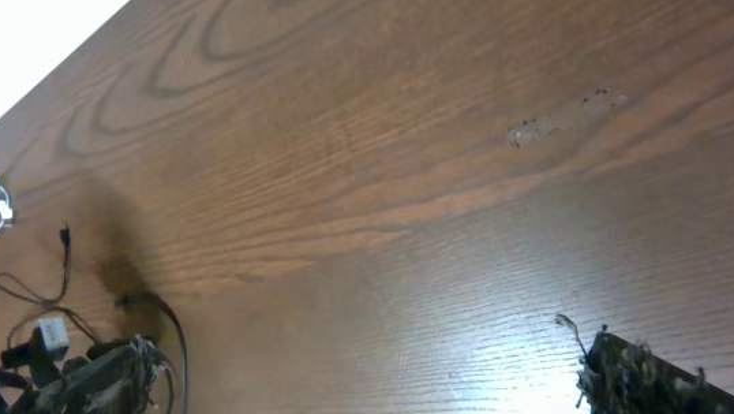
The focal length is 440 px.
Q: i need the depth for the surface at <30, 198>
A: Estimated at 62.9 cm.
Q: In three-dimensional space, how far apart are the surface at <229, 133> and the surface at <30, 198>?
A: Around 39.9 cm, point to point.
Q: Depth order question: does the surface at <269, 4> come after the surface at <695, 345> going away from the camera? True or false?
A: true
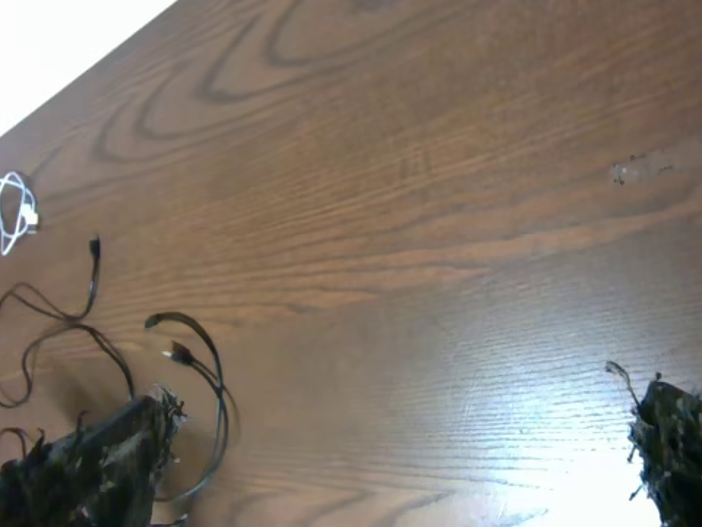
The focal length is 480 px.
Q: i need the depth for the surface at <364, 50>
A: Estimated at 39.8 cm.
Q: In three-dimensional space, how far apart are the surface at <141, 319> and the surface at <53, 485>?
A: Around 57.1 cm, point to point.
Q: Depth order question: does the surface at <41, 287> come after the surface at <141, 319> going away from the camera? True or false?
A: true
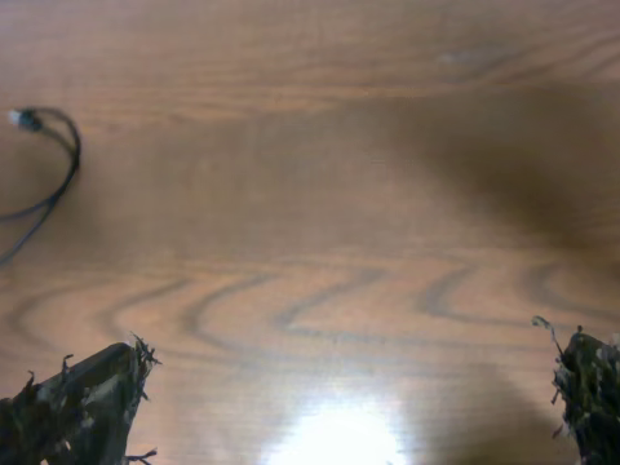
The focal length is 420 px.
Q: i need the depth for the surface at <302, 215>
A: Estimated at 42.8 cm.
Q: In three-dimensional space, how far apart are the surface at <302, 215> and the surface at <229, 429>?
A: Around 21.5 cm, point to point.
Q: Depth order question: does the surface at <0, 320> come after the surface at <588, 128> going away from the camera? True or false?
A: true
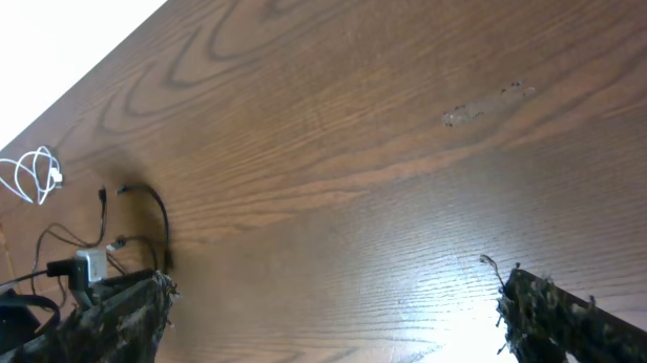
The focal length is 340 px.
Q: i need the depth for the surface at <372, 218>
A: Estimated at 38.5 cm.
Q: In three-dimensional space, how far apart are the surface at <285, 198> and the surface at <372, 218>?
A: Around 11.7 cm, point to point.
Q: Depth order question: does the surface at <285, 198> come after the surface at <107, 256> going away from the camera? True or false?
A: false
